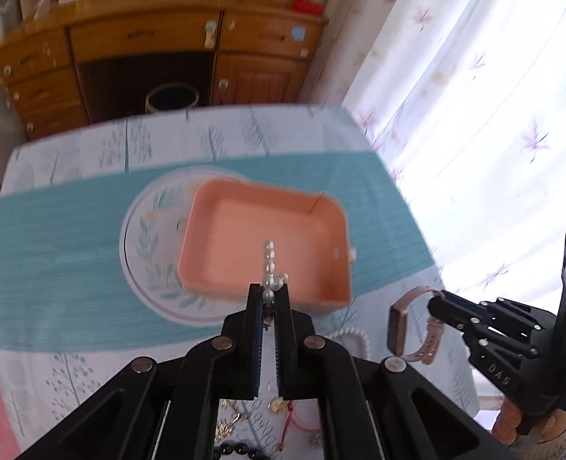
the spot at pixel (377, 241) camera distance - 36 centimetres
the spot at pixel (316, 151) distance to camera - 41 centimetres
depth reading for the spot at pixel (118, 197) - 29 centimetres
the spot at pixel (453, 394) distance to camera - 30 centimetres
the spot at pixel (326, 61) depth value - 76 centimetres
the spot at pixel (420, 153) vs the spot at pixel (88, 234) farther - the spot at pixel (420, 153)
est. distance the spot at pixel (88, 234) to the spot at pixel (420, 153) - 62 centimetres
